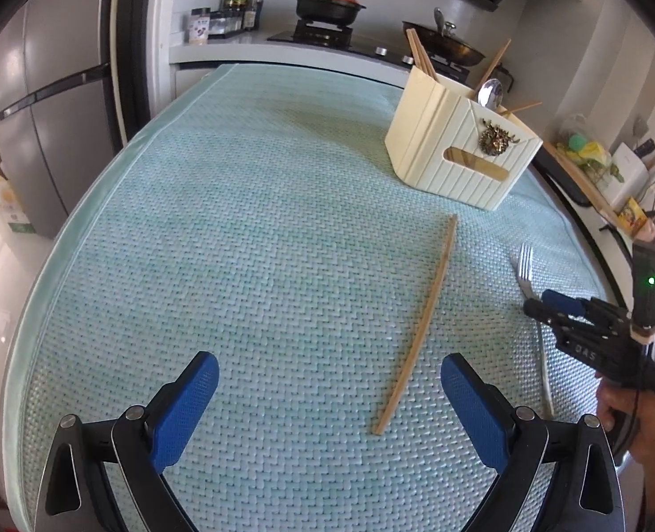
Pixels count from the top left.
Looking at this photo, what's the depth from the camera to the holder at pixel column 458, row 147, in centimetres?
24.6 cm.
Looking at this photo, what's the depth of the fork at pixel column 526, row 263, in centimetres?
26.7 cm.
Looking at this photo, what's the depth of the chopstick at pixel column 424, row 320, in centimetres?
18.8 cm.
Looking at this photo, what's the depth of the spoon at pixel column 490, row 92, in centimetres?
27.3 cm.
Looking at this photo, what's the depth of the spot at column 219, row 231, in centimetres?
20.0 cm.
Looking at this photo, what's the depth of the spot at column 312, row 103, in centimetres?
39.9 cm.
